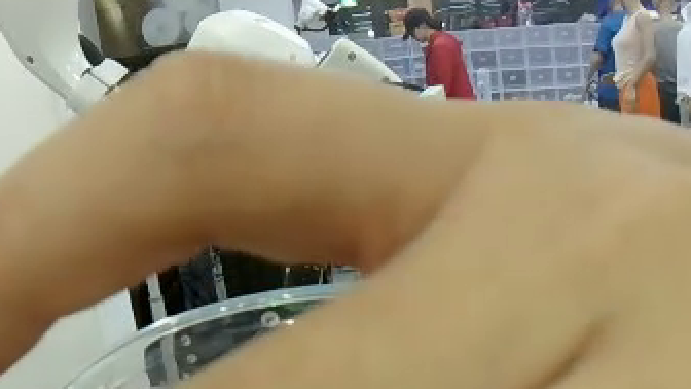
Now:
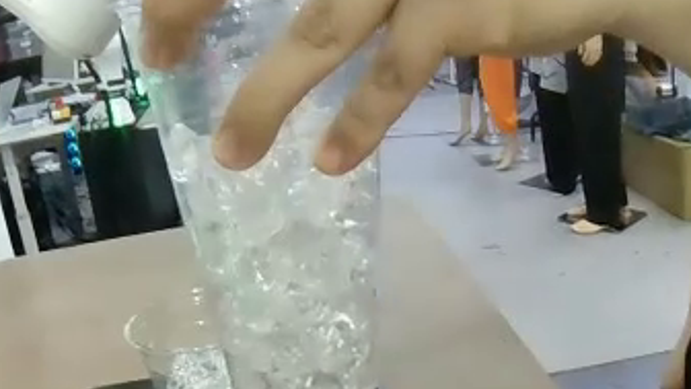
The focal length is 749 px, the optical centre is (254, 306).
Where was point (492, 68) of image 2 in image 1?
hidden
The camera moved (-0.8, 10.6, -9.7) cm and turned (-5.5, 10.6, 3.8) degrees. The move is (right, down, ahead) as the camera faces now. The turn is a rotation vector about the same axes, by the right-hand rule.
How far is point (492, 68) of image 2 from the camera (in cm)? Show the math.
Same point in image 1: hidden, so can't triangulate
Depth by eye ~ 433.9 cm
